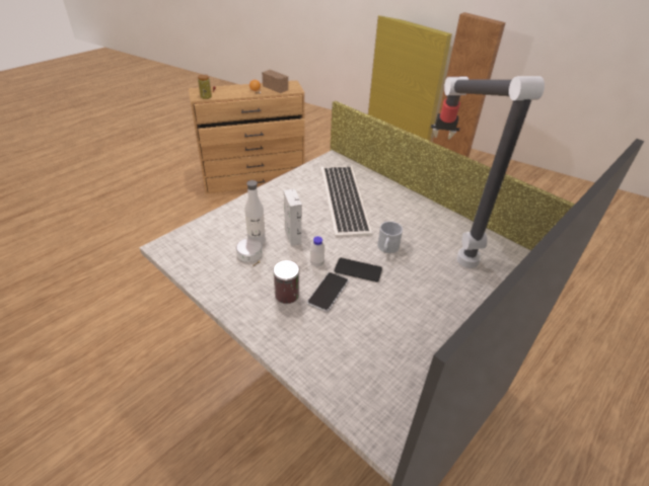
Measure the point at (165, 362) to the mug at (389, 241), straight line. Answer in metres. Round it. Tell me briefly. Estimated: 1.2 meters.
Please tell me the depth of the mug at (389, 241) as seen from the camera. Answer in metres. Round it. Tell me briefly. 1.5 meters, roughly.
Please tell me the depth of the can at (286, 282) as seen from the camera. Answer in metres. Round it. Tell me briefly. Around 1.3 meters.
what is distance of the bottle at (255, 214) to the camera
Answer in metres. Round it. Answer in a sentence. It's about 1.5 meters away.
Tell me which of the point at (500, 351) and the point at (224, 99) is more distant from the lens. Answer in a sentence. I think the point at (224, 99).
